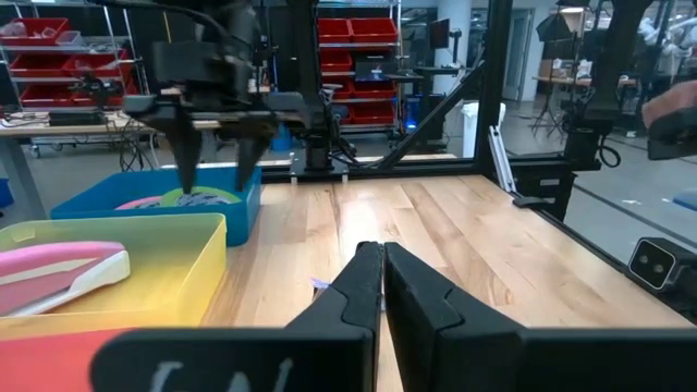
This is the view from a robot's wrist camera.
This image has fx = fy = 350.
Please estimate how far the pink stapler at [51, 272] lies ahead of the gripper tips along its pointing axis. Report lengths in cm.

21.3

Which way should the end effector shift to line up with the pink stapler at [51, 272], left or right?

left

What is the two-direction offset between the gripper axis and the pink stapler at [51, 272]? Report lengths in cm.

left by 31.8, then down by 13.8

